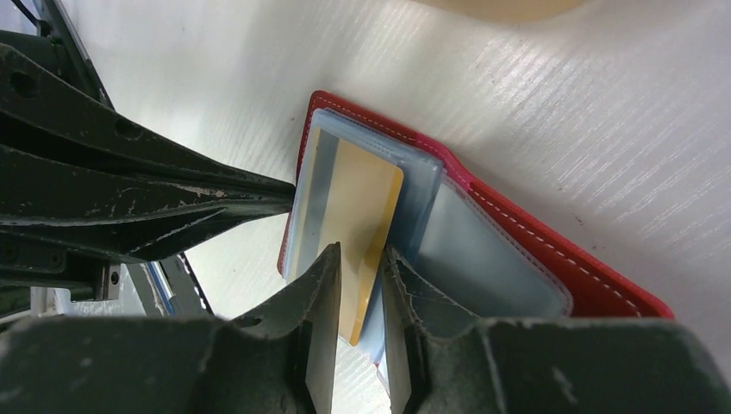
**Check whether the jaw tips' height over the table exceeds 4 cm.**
No

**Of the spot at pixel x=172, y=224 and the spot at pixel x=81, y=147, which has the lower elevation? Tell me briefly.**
It's the spot at pixel x=172, y=224.

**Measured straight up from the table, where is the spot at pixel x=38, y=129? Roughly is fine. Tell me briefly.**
Its height is 10 cm.

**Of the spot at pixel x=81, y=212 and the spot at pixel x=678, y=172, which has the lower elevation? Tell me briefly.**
The spot at pixel x=678, y=172 is lower.

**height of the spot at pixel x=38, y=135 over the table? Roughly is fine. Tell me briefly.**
It's 10 cm up.

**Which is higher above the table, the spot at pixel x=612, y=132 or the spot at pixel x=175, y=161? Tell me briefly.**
It's the spot at pixel x=175, y=161.

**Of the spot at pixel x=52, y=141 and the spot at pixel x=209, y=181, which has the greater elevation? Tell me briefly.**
The spot at pixel x=52, y=141 is higher.

